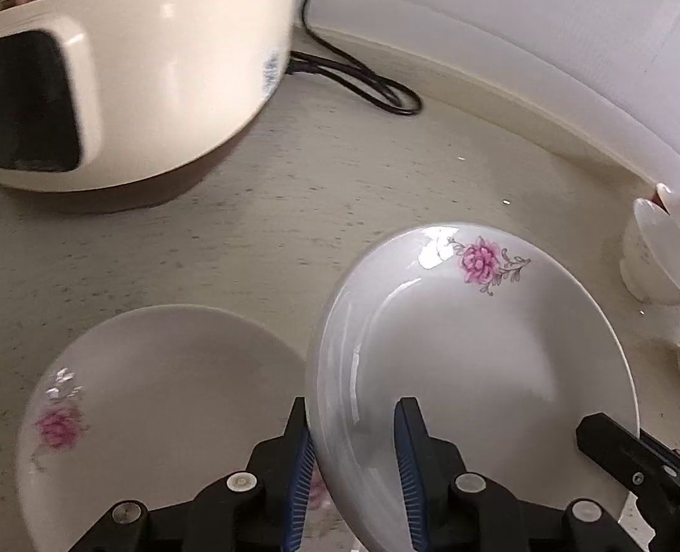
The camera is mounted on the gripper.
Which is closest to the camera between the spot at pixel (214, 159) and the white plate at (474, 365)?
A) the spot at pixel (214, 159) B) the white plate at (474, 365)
B)
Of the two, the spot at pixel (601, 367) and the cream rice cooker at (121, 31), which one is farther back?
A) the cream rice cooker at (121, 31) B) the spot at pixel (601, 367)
B)
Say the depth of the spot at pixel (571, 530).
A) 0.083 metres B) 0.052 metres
B)
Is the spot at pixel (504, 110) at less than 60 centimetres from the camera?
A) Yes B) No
A)
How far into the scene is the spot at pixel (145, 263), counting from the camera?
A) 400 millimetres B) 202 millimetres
B)
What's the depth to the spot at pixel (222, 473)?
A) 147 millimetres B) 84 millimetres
A)
